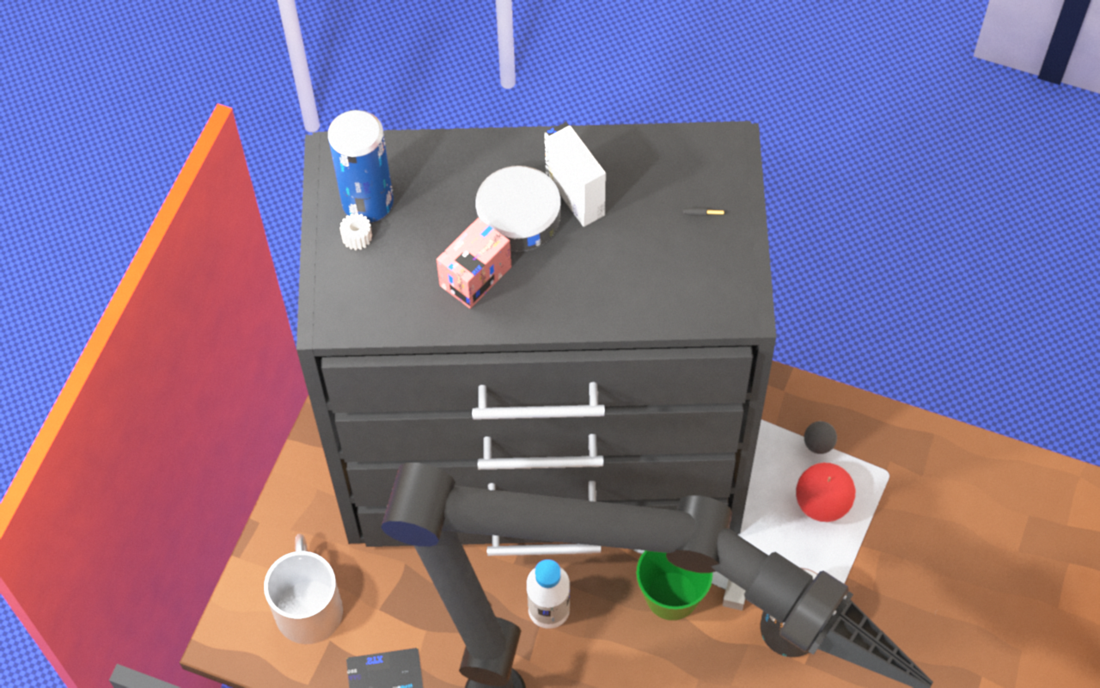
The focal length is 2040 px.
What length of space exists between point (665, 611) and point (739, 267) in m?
0.51

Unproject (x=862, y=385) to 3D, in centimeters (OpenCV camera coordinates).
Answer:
(54.7, 7.3, 358.3)

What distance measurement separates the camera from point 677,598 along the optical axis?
2.44 metres

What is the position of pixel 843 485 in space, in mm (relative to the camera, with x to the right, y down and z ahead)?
(350, 169, 2440)

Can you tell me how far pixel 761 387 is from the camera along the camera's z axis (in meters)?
2.12

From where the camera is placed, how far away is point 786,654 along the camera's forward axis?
7.857 feet

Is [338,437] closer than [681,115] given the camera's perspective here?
Yes

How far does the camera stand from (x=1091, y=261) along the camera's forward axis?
369.3 centimetres

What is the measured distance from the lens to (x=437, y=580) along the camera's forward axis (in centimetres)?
201.1

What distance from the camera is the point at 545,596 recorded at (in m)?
2.35

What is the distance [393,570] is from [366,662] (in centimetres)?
11.9

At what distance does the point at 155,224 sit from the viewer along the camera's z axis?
2492 millimetres

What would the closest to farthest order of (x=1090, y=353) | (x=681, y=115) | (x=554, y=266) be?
(x=554, y=266)
(x=1090, y=353)
(x=681, y=115)

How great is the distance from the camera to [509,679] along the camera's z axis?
90.09 inches

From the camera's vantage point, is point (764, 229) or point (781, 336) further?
point (781, 336)

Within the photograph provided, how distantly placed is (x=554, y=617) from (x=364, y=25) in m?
1.85

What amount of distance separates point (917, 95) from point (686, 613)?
5.706 ft

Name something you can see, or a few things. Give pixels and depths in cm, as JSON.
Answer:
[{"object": "can", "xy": [361, 164], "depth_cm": 199.0}]
